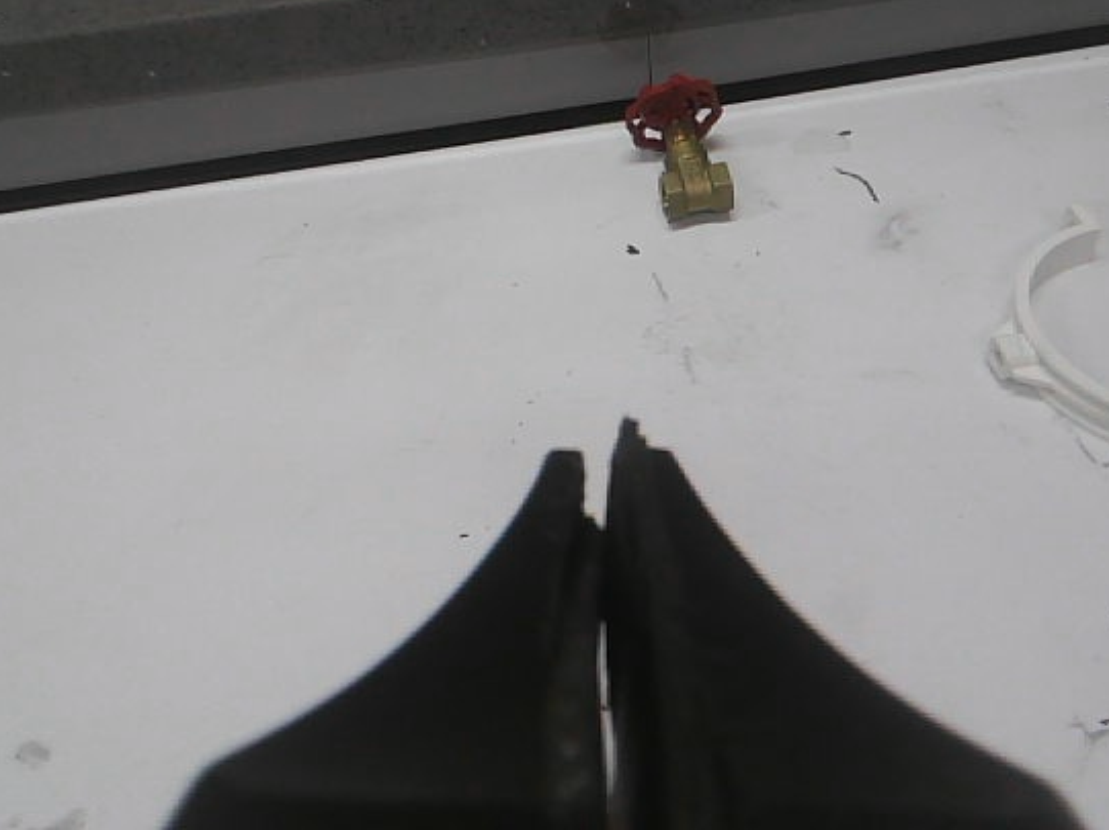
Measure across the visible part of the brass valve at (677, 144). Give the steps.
Real size ~ 7.2 cm
Endpoints: (667, 80), (690, 216)
Size in pixels = sqrt((690 - 667)**2 + (216 - 80)**2) = 138 px
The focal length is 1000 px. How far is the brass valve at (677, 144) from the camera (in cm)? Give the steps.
Distance = focal length * real size / size in pixels = 1000 * 7.2 / 138 = 52.2 cm
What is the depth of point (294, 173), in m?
0.558
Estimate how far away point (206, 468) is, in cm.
41.0
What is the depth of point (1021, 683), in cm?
32.4
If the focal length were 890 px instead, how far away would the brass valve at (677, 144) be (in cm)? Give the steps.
Distance = focal length * real size / size in pixels = 890 * 7.2 / 138 = 46.4 cm
